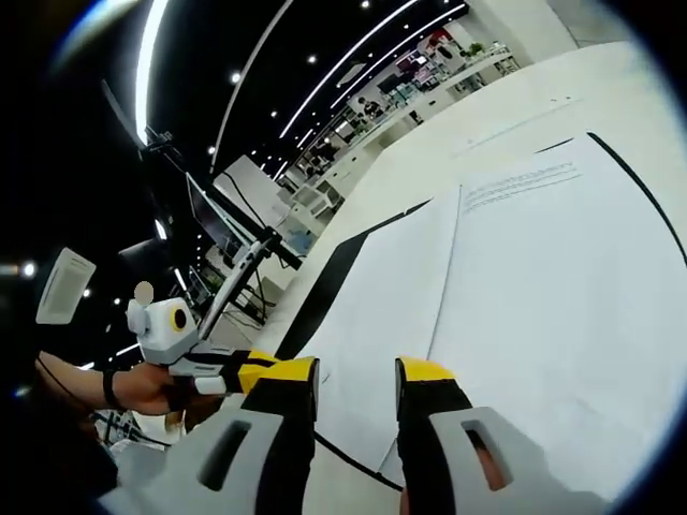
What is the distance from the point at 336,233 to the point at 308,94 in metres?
5.391

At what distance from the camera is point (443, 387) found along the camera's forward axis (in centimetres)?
7.5

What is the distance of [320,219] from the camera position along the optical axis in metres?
3.494

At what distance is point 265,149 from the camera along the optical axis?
15.772ft

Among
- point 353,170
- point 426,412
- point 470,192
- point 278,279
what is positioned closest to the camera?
point 426,412

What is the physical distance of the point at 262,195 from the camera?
4.234 metres

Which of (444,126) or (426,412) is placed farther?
(444,126)

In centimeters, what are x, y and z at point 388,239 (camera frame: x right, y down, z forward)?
(5.1, -3.3, 31.8)

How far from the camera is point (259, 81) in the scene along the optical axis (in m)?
2.722

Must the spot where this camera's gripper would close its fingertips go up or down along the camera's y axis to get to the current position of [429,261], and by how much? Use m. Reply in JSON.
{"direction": "up", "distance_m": 0.063}

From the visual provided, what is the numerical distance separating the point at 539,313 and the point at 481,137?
36.0cm

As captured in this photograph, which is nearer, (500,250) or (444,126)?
(500,250)

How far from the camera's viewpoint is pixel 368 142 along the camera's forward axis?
241.0cm

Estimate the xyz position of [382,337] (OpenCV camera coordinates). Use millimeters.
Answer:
(27, 64, 188)

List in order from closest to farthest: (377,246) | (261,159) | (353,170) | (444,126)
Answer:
(377,246) < (444,126) < (353,170) < (261,159)

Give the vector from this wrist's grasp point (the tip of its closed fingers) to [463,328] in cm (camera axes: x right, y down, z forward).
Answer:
(6.9, -1.9, 0.6)

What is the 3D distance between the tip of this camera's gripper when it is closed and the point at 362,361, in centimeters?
6.4

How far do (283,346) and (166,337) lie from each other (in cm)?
19.8

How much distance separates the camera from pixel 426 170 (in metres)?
0.401

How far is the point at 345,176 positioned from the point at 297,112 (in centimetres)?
333.2

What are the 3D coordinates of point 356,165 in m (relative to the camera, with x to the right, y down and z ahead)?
(0.060, -1.140, 2.496)

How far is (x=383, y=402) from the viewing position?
0.444 feet

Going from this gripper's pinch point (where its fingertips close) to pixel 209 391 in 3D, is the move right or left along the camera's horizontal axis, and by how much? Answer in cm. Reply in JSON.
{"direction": "left", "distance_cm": 14.8}

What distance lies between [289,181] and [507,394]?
5728mm

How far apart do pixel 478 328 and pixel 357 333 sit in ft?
0.413

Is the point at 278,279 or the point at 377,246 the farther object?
the point at 278,279

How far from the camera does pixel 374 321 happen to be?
214 millimetres
